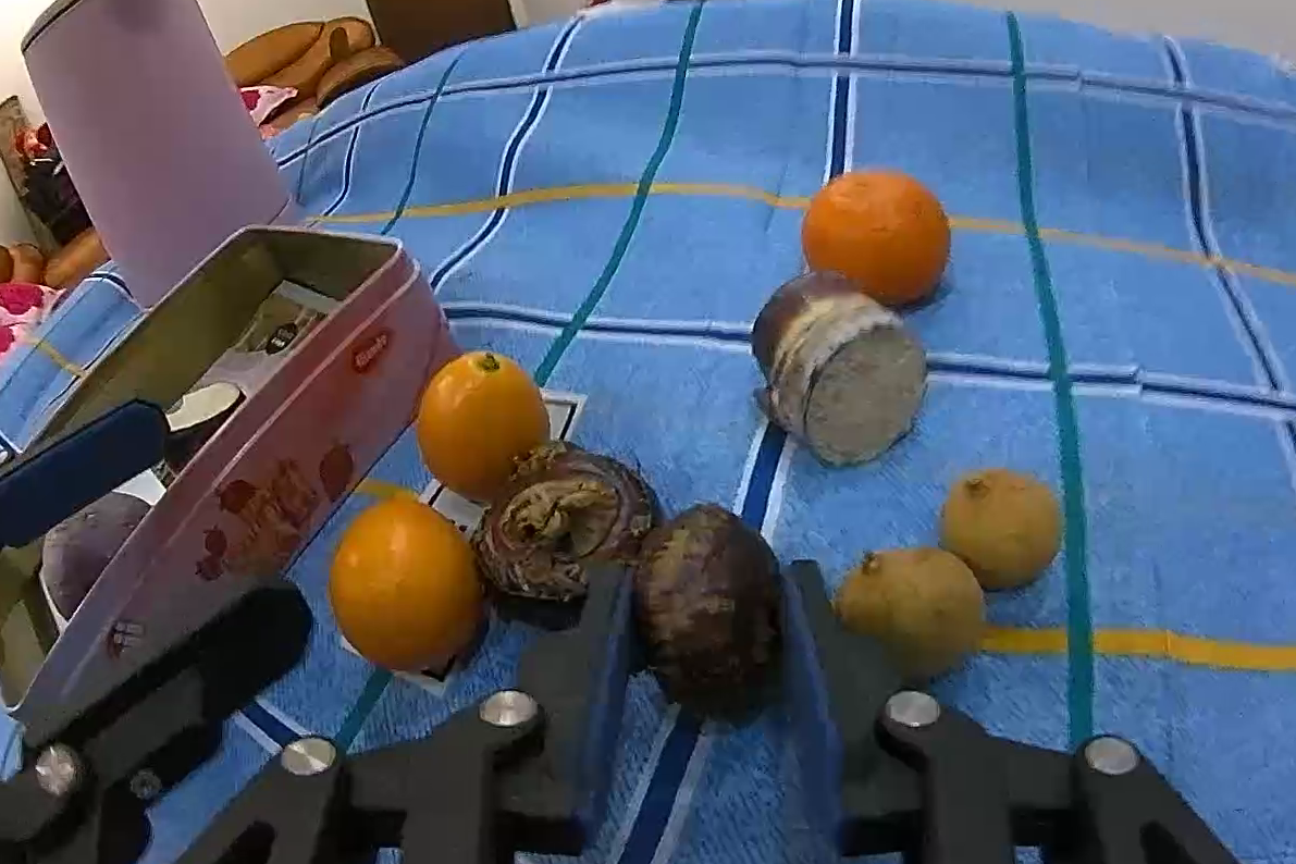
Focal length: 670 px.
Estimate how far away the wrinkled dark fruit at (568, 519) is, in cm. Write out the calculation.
True size ~ 3.8 cm
Edges: (511, 598), (613, 459)
Apparent size = sqrt((613 - 511)**2 + (598 - 459)**2) = 172 px
Depth = focal length * true size / apparent size = 670 * 3.8 / 172 = 14.8 cm
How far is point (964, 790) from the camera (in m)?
0.06
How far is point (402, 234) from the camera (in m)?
0.31
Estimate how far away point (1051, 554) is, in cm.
12.2
